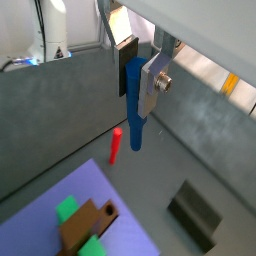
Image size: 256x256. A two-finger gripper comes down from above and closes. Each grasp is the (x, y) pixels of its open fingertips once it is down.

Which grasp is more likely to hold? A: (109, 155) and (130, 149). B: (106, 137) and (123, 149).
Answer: B

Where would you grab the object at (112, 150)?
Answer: [[108, 139], [123, 144]]

